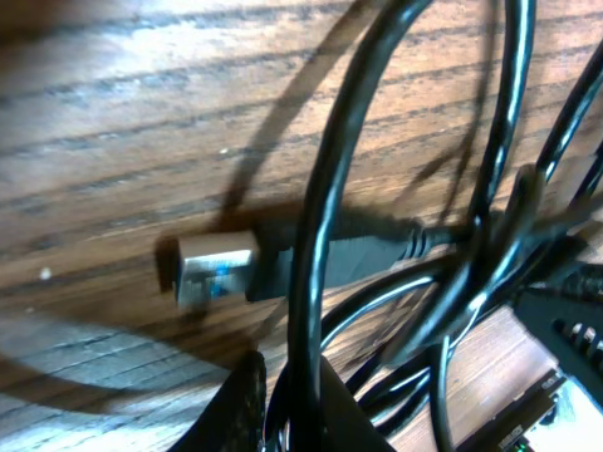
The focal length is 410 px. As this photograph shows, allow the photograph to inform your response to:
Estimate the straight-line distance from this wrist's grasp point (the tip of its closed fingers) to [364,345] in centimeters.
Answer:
4.0

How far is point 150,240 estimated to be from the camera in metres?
0.059

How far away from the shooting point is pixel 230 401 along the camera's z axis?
0.221 ft

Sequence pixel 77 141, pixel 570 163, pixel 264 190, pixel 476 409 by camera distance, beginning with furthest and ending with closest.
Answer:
pixel 476 409 > pixel 570 163 > pixel 264 190 > pixel 77 141

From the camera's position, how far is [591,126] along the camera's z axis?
13.7 centimetres

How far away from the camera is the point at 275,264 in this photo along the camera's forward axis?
0.071m

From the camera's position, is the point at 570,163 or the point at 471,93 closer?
the point at 471,93

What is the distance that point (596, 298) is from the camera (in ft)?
0.490

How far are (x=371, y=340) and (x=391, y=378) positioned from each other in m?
0.028

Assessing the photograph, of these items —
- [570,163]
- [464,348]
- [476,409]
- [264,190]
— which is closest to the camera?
[264,190]

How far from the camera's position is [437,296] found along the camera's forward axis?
114 millimetres

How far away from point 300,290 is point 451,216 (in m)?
0.062

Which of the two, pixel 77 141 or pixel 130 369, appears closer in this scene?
pixel 77 141

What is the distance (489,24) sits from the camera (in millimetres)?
77

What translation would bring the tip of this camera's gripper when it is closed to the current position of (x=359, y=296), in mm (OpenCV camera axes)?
(19, -17, 6)

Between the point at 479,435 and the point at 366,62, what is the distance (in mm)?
495

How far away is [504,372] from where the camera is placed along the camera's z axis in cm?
33.0

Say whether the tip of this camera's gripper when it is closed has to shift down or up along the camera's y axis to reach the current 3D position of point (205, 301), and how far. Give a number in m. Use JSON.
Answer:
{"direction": "up", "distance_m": 0.020}

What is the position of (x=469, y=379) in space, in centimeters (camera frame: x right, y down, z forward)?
(10.8, 9.9, 26.5)

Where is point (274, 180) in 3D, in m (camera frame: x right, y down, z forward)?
(-0.005, -0.008, 0.067)

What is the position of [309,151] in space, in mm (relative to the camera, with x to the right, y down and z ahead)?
(1, -12, 68)

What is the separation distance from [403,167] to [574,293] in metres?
0.112

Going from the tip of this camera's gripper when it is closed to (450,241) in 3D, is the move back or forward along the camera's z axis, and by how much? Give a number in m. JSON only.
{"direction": "forward", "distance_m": 0.017}

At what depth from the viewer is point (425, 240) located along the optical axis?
0.337 feet

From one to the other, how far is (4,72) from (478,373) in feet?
0.971

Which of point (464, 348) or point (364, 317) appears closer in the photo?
point (364, 317)

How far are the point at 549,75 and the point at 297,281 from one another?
0.084 meters
